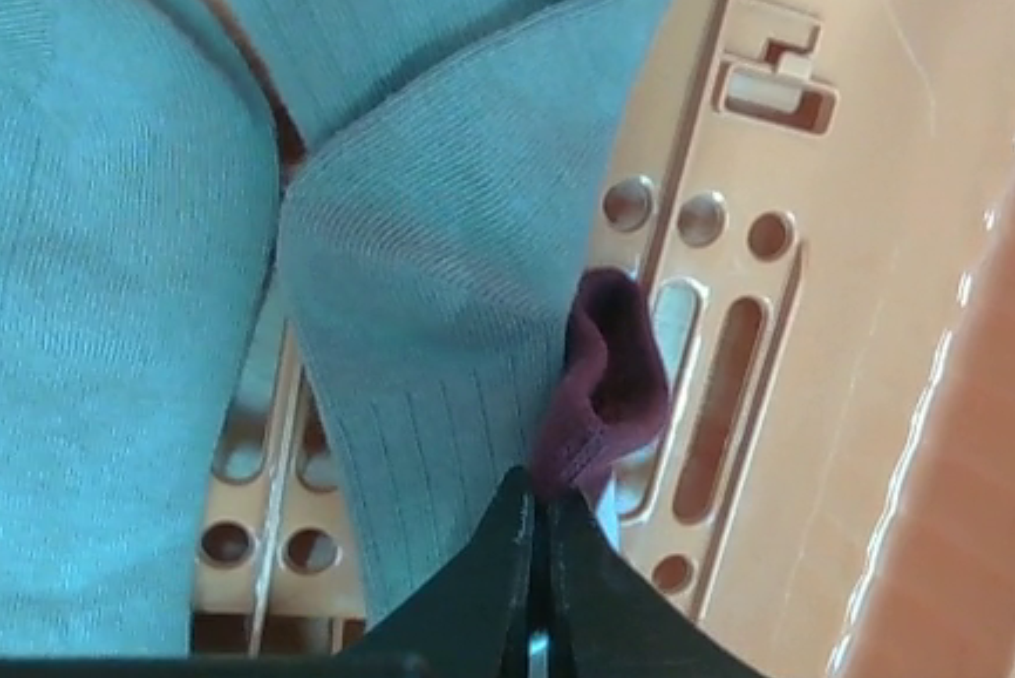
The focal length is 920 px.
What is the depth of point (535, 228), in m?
0.142
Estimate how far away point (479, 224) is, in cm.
13.9
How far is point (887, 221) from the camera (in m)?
0.194
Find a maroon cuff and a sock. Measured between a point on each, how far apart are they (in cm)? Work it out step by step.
Maroon cuff: at (603, 371), depth ≈ 14.4 cm
Sock: at (418, 299), depth ≈ 14.2 cm
Difference in the image plane ≈ 3.1 cm
Depth difference = 14.4 − 14.2 = 0.2 cm
Total distance = √(difference in the image plane² + depth difference²) = √(3.1² + 0.2²) = 3.1 cm
